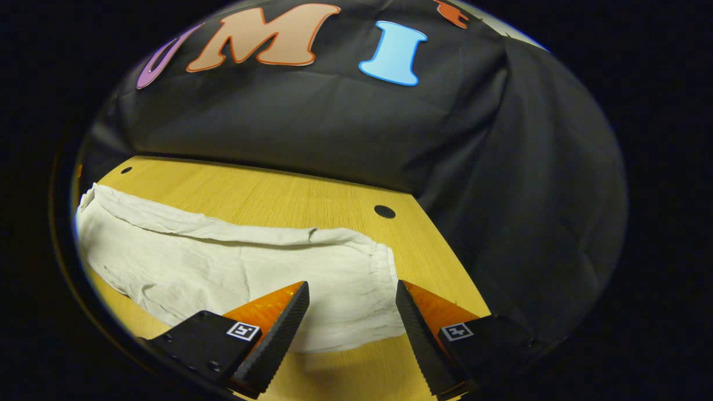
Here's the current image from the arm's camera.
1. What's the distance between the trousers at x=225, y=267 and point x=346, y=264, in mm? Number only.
175
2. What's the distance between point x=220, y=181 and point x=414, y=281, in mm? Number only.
505
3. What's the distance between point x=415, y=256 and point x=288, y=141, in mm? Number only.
448
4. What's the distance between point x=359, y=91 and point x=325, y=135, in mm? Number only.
163
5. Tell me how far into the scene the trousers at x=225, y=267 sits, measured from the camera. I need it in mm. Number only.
185
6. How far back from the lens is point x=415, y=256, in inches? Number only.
13.2
